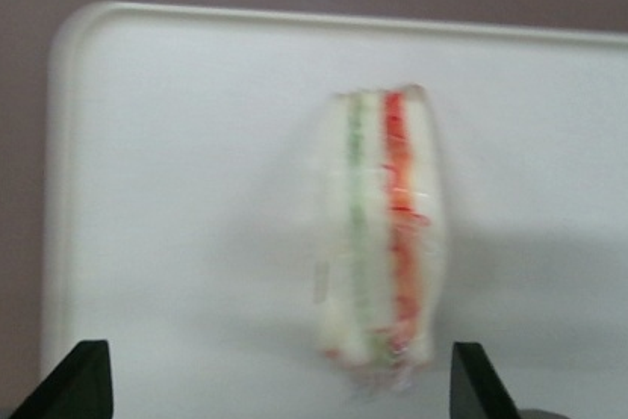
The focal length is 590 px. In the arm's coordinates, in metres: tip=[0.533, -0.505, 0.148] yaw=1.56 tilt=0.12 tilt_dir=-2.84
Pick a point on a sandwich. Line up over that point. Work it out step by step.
Sandwich: pixel (379, 236)
Going straight down, the gripper lands at: (316, 246)
Gap right in the image ≈ 0.033 m
Gap up in the image ≈ 0.009 m
Image right, in the arm's axes = (cos(yaw), sin(yaw)) = (cos(1.56), sin(1.56)) = (0.011, 1.000)
Image up, in the arm's axes = (-sin(yaw), cos(yaw)) = (-1.000, 0.011)
Move = gap right * image right + gap up * image up = 0.033 * (0.011, 1.000) + 0.009 * (-1.000, 0.011) = (-0.009, 0.033) m
Goal = tip + move = (0.533, -0.505) + (-0.009, 0.033) = (0.524, -0.472) m
Length of the move = sqrt((-0.009)^2 + 0.033^2) = 0.034 m
Lined up to begin with (within 0.02 m)? 0.034 >= 0.02, so no
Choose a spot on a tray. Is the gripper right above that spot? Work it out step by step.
Tray: pixel (191, 171)
Going straight down, the gripper lands at: (316, 246)
Gap right in the image ≈ -0.066 m
Gap up in the image ≈ 0.040 m
Image right, in the arm's axes = (cos(yaw), sin(yaw)) = (cos(1.56), sin(1.56)) = (0.011, 1.000)
Image up, in the arm's axes = (-sin(yaw), cos(yaw)) = (-1.000, 0.011)
Move = gap right * image right + gap up * image up = -0.066 * (0.011, 1.000) + 0.040 * (-1.000, 0.011) = (-0.041, -0.066) m
Goal = tip + move = (0.533, -0.505) + (-0.041, -0.066) = (0.492, -0.571) m
Length of the move = sqrt((-0.041)^2 + (-0.066)^2) = 0.078 m
Lined up (within 0.02 m)? 0.078 >= 0.02, so no
